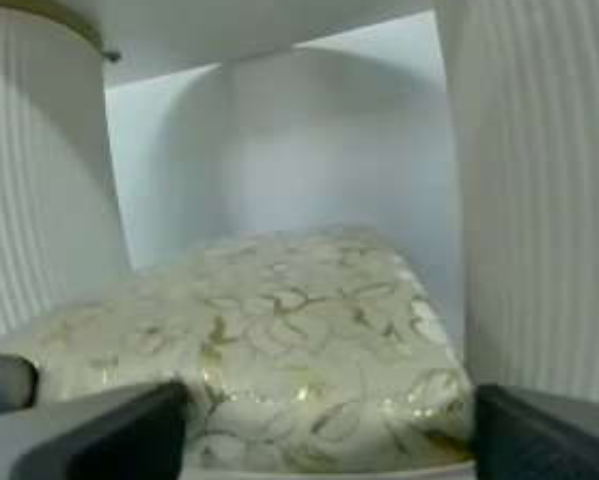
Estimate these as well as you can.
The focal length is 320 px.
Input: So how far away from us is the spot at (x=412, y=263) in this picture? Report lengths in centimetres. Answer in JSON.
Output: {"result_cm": 57.4}
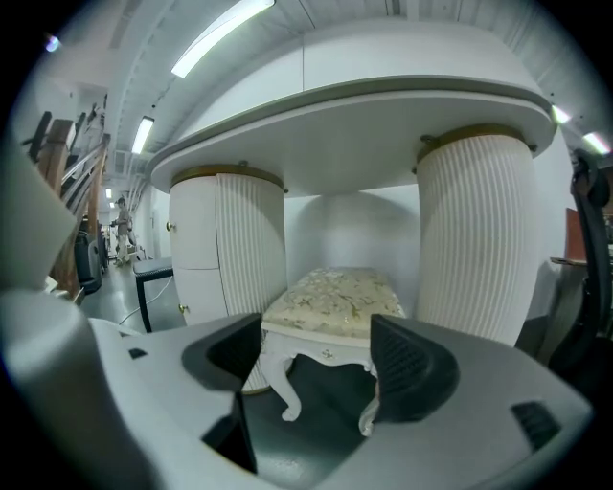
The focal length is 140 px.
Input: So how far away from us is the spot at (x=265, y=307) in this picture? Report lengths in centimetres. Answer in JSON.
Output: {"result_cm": 38.9}
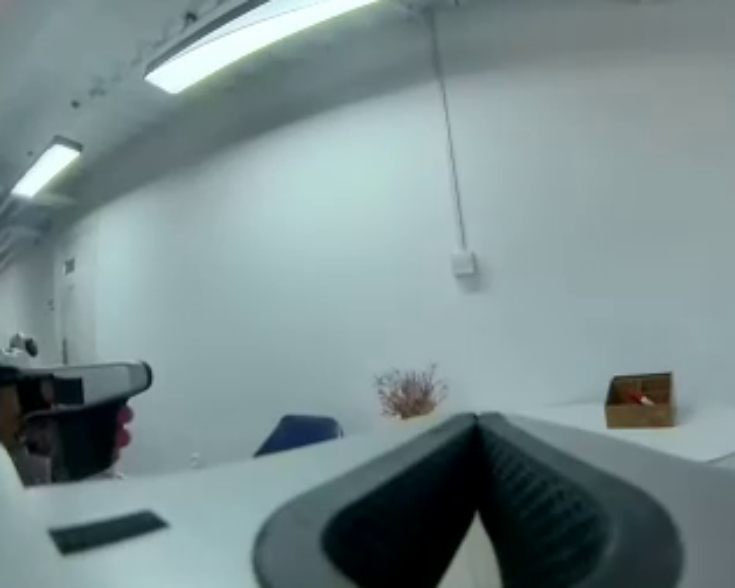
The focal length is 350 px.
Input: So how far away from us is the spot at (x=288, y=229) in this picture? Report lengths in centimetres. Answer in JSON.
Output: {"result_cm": 172.5}
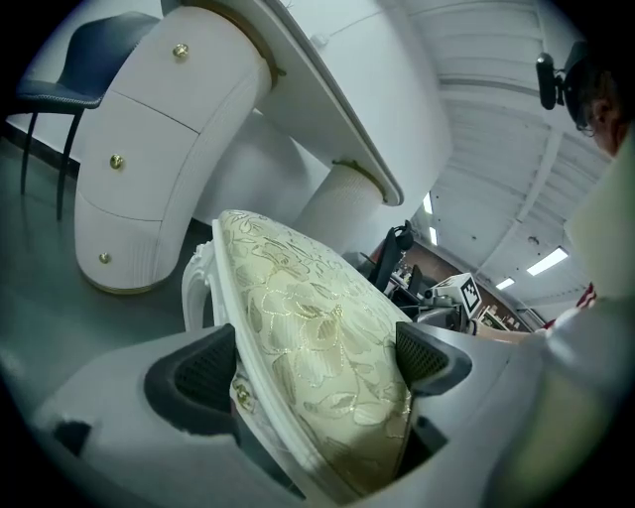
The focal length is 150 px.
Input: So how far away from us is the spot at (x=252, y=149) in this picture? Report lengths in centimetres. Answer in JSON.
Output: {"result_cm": 64.0}
